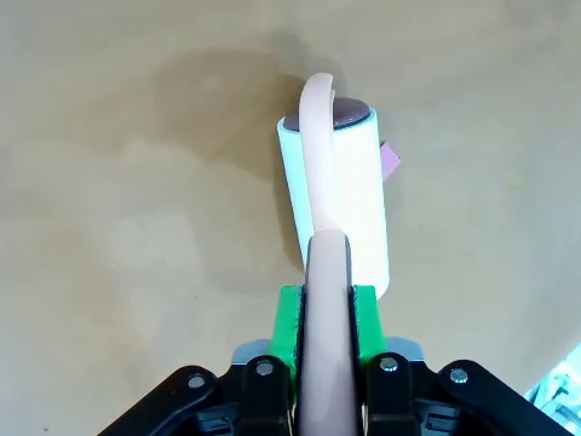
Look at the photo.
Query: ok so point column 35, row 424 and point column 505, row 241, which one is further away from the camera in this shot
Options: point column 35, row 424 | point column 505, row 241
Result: point column 505, row 241
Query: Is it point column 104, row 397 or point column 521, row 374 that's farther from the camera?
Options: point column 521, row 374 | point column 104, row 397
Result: point column 521, row 374
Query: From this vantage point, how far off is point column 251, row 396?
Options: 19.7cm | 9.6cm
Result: 9.6cm
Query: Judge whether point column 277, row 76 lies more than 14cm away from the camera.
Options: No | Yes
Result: Yes
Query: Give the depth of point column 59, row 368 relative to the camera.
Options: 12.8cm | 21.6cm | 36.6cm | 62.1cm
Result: 21.6cm
